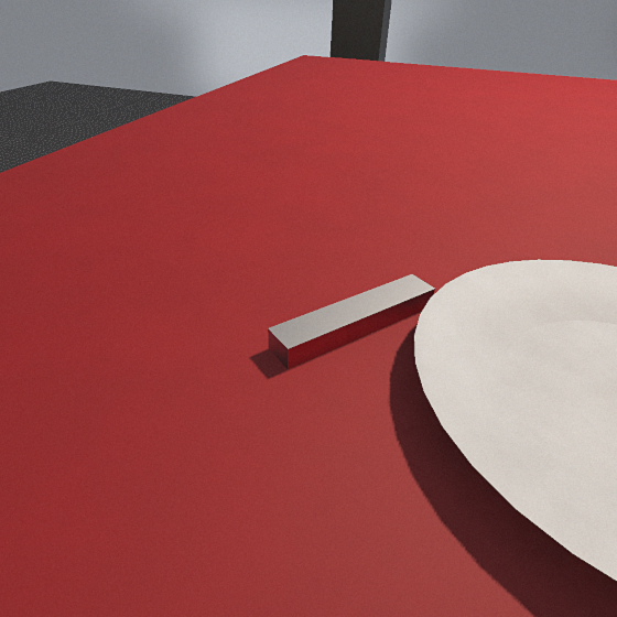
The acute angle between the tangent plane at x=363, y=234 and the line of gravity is 90 degrees.
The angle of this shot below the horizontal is 36 degrees.
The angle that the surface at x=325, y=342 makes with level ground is 90 degrees.
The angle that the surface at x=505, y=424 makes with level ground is 18 degrees.
